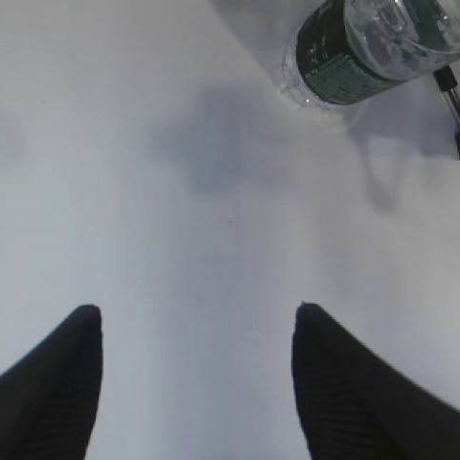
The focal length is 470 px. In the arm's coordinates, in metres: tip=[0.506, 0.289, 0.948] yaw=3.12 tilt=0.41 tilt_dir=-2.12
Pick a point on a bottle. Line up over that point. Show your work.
Bottle: at (371, 48)
Going straight down, the gripper lands at: (132, 266)
Error right in the picture ≈ 0.106 m
Error up in the picture ≈ 0.114 m
Picture right, in the arm's axes = (cos(yaw), sin(yaw)) = (cos(3.12), sin(3.12)) = (-1.000, 0.022)
Picture up, in the arm's axes = (-sin(yaw), cos(yaw)) = (-0.022, -1.000)
Move = error right × picture right + error up × picture up = 0.106 × (-1.000, 0.022) + 0.114 × (-0.022, -1.000) = (-0.109, -0.112) m
Goal = tip + move = (0.506, 0.289) + (-0.109, -0.112) = (0.397, 0.177) m
Distance to move = √((-0.109)² + (-0.112)²) = 0.156 m
Lined up before moving (within 0.02 m)? 0.156 ≥ 0.02, so no
